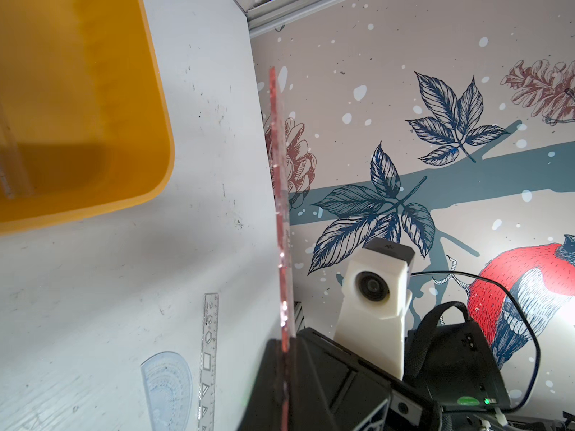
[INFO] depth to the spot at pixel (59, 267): 18 centimeters
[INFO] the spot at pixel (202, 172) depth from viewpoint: 35 centimeters
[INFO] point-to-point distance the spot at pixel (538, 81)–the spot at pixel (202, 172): 67 centimeters
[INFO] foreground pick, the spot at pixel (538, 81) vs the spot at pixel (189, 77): the spot at pixel (189, 77)
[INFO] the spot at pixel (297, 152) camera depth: 66 centimeters
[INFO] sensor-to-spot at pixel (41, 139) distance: 17 centimeters
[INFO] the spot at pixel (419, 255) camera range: 61 centimeters
